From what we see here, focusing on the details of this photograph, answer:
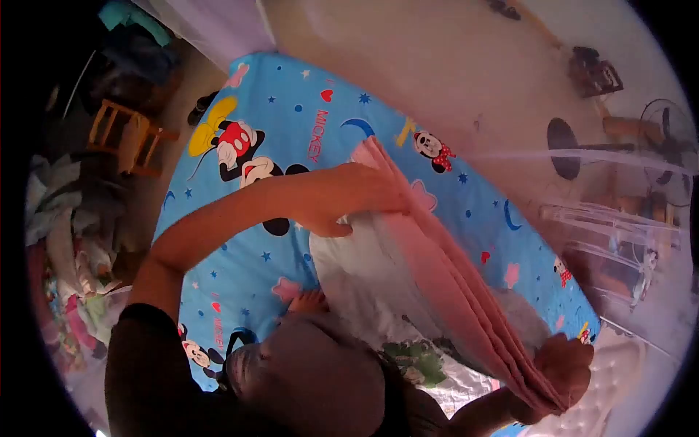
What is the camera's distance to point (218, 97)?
0.390 m

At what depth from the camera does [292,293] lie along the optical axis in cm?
49.7

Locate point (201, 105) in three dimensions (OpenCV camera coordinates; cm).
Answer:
(-78.3, -56.7, 72.4)

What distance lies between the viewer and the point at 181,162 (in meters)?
0.391

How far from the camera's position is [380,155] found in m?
0.339

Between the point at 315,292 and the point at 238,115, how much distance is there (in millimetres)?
455

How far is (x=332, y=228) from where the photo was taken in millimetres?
253

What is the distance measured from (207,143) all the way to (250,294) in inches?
14.80

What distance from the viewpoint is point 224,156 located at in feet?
1.344

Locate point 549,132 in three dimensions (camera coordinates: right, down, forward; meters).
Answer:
(1.209, -0.618, 1.015)

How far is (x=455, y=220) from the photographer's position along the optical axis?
507 mm

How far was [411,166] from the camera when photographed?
19.54 inches

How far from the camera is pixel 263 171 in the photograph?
429 millimetres

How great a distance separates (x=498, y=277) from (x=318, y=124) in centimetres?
60.0

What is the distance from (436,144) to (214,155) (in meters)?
0.516

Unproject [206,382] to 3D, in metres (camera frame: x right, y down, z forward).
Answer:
(-0.572, 0.556, 0.489)

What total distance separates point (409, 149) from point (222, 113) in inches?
17.66
